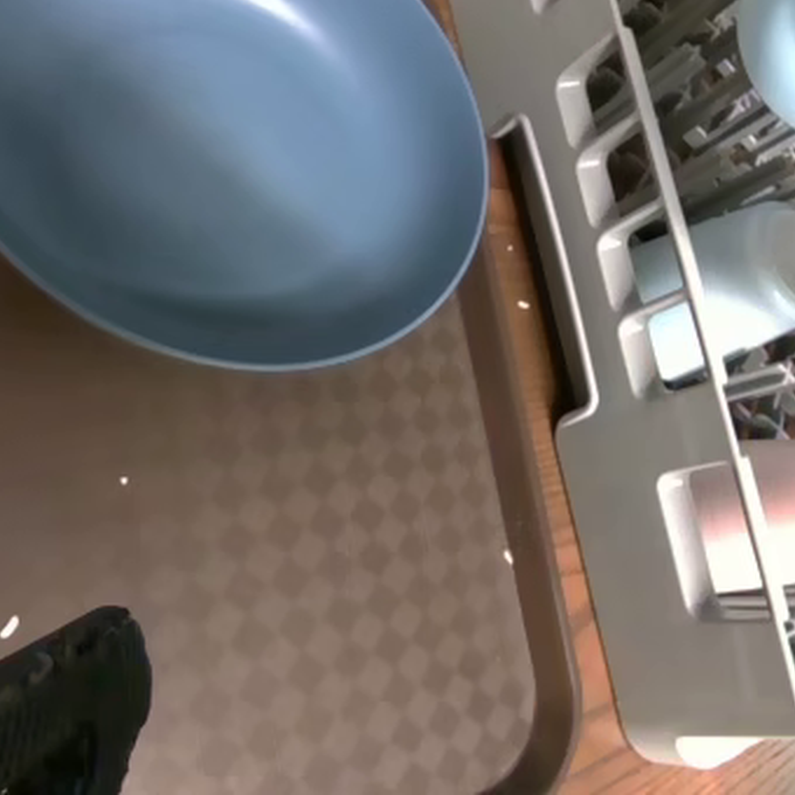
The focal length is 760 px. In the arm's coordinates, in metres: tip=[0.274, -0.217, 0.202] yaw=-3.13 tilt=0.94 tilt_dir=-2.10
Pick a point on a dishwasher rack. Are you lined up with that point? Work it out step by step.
Dishwasher rack: at (597, 33)
Spot straight below the gripper: (145, 624)
Error right in the image ~ 0.133 m
Error up in the image ~ 0.247 m
Image right, in the arm's axes = (cos(yaw), sin(yaw)) = (cos(-3.13), sin(-3.13)) = (-1.000, -0.012)
Image up, in the arm's axes = (-sin(yaw), cos(yaw)) = (0.012, -1.000)
Move = error right * image right + error up * image up = 0.133 * (-1.000, -0.012) + 0.247 * (0.012, -1.000) = (-0.130, -0.249) m
Goal = tip + move = (0.274, -0.217) + (-0.130, -0.249) = (0.144, -0.466) m
Distance to move = sqrt((-0.130)**2 + (-0.249)**2) = 0.281 m
Lined up (within 0.02 m)? 0.281 >= 0.02, so no
